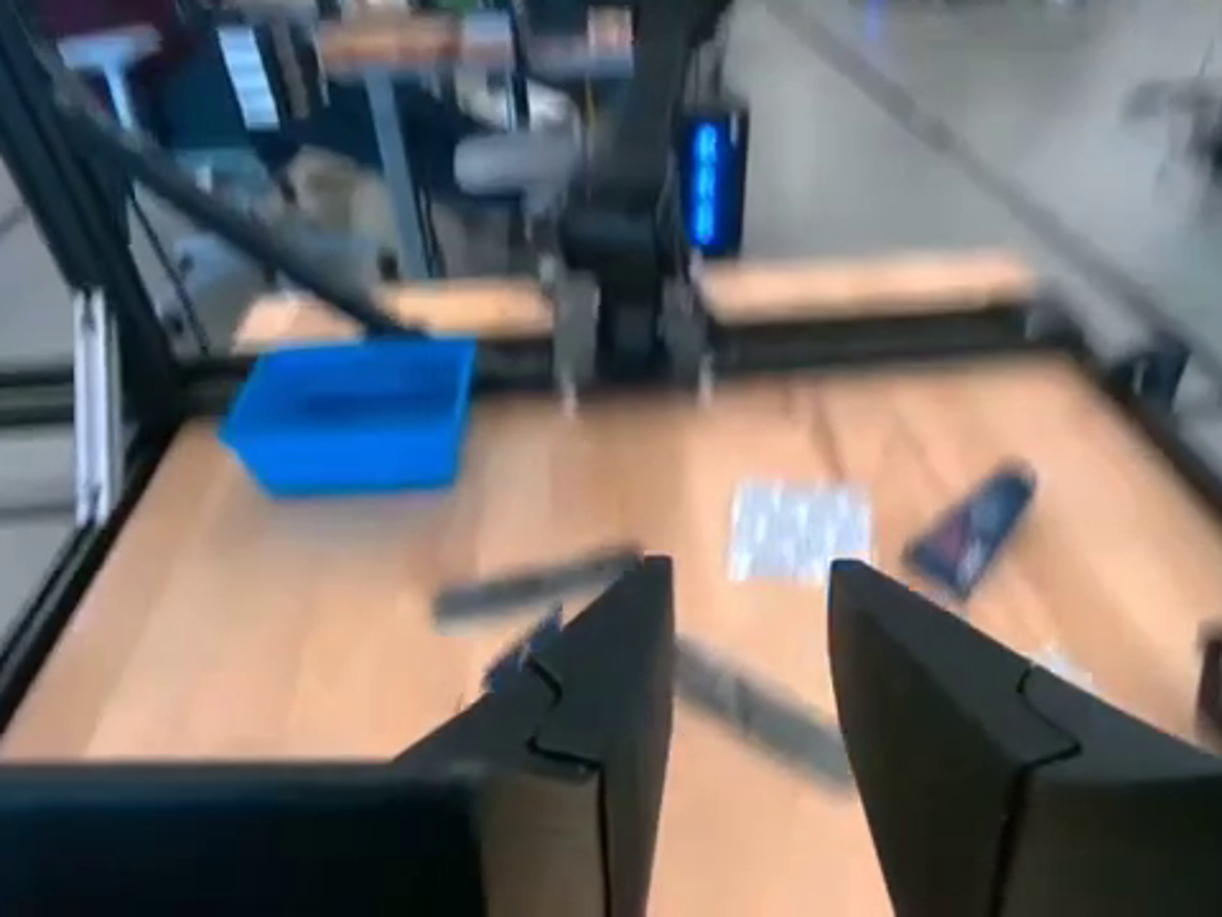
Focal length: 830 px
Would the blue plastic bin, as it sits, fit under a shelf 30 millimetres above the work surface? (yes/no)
No.
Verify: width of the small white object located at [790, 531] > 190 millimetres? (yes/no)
No.
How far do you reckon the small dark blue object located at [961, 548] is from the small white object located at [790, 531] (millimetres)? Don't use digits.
One hundred five millimetres.
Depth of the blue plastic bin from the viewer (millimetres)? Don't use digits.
Five hundred ninety-two millimetres.
